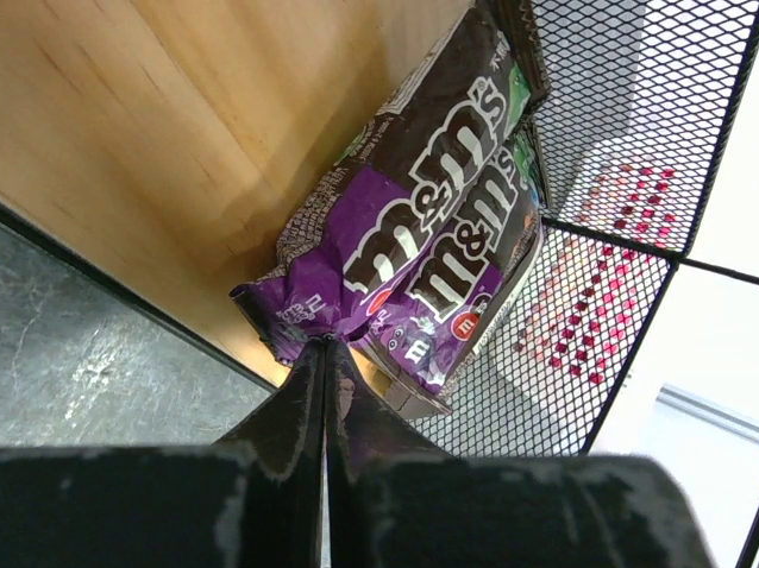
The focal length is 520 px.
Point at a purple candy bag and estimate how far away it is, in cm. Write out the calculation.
Pixel: (384, 201)
Edge pixels: (353, 143), (449, 219)
Size in the image = sqrt((449 - 353)**2 + (219 - 143)**2) = 122 px
True size ~ 3.6 cm
Distance = focal length * true size / size in the image = 520 * 3.6 / 122 = 15.3 cm
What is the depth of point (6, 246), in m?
0.105
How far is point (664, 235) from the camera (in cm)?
25.7
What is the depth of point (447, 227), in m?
0.184
